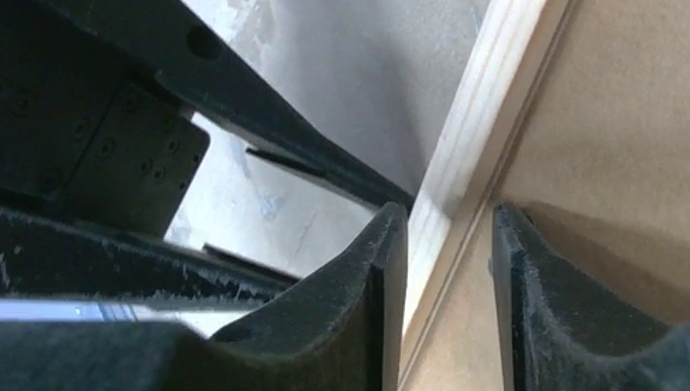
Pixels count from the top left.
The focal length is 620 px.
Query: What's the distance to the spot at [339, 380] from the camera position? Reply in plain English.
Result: Its depth is about 6.7 centimetres.
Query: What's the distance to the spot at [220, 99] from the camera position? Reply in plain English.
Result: Its depth is about 16.3 centimetres.
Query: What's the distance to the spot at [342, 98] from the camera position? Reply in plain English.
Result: Its depth is about 22.4 centimetres.
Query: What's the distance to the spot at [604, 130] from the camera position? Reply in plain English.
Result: Its depth is about 12.0 centimetres.
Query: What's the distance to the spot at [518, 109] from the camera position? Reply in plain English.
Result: Its depth is about 13.6 centimetres.
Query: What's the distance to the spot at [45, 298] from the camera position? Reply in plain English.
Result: Its depth is about 15.0 centimetres.
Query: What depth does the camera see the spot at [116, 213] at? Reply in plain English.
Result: 19.3 centimetres.
